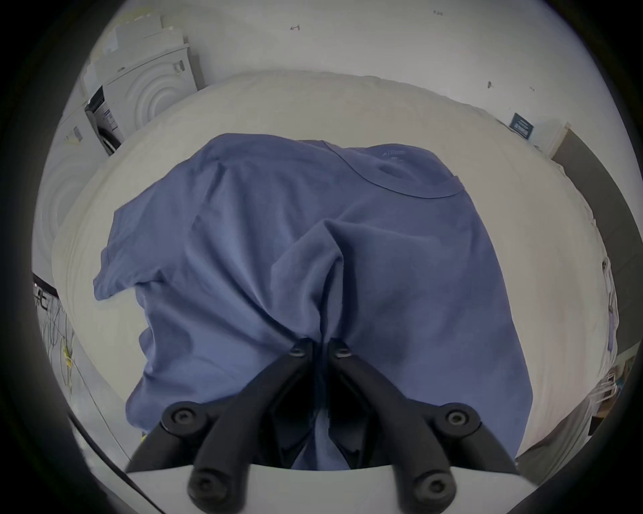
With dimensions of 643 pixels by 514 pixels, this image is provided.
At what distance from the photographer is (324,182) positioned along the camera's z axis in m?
0.176

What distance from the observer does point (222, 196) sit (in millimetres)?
164

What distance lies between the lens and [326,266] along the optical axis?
136mm

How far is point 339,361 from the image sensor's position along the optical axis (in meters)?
0.079

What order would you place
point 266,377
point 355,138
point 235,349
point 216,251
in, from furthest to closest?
point 355,138 → point 216,251 → point 235,349 → point 266,377

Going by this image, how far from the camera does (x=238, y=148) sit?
0.188 m

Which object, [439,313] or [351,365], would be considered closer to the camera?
[351,365]

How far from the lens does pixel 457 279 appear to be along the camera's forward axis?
0.146 metres

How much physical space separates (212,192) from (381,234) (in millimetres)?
171

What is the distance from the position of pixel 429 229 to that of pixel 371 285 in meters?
0.081

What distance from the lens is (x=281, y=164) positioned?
0.594 feet

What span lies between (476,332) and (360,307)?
121 mm

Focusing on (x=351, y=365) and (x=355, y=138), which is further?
(x=355, y=138)

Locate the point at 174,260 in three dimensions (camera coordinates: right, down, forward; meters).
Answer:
(-0.148, 0.003, 0.153)

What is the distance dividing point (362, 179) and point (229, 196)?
13.1 centimetres

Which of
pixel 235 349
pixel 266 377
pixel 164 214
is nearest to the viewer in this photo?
pixel 266 377

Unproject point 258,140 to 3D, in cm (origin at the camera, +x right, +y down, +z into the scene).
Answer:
(-7.5, -13.9, 18.9)

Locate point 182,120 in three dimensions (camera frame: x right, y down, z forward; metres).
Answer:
(-0.360, -0.353, 0.313)

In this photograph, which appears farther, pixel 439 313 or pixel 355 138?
pixel 355 138

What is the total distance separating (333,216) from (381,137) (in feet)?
0.556

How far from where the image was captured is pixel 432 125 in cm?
27.0

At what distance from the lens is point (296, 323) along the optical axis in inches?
4.85

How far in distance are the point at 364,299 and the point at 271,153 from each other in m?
0.177
